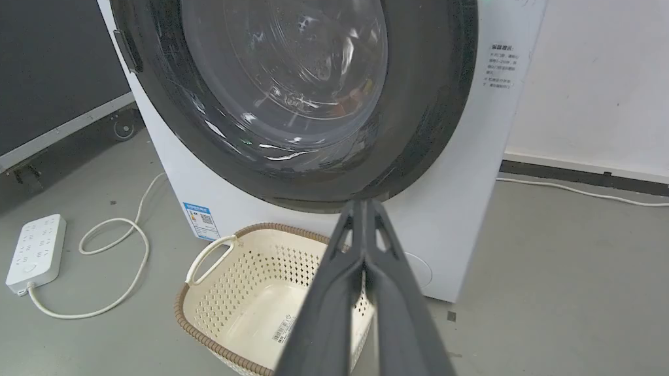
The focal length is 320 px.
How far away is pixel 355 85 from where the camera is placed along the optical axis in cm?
43.9

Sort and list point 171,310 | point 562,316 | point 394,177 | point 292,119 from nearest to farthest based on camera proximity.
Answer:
1. point 394,177
2. point 292,119
3. point 562,316
4. point 171,310

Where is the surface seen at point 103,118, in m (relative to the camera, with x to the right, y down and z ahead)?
(-0.846, -0.257, 1.207)

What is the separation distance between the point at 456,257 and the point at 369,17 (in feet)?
1.269

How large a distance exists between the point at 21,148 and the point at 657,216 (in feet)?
5.810

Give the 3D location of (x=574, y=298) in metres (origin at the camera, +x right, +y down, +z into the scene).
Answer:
(0.491, 0.227, 0.611)

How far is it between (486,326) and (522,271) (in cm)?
17.4

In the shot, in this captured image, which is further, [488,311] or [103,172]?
[103,172]

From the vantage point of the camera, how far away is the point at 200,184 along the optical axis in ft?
2.140

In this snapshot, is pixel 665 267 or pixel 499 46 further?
pixel 665 267

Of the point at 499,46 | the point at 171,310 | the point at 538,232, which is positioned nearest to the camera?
the point at 499,46

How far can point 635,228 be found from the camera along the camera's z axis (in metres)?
0.739

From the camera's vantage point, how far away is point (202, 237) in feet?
2.524

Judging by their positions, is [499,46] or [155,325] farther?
[155,325]

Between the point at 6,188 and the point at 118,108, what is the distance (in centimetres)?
44.2

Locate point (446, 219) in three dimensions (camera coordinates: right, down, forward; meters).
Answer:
(0.173, 0.048, 0.484)

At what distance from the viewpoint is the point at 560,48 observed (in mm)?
731

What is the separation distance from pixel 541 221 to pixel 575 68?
0.390 metres

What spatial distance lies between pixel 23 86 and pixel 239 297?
0.894 meters

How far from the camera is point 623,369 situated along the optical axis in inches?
19.48

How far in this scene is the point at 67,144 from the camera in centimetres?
131.7

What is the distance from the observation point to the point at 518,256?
710mm

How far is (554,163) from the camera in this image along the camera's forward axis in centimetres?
87.9
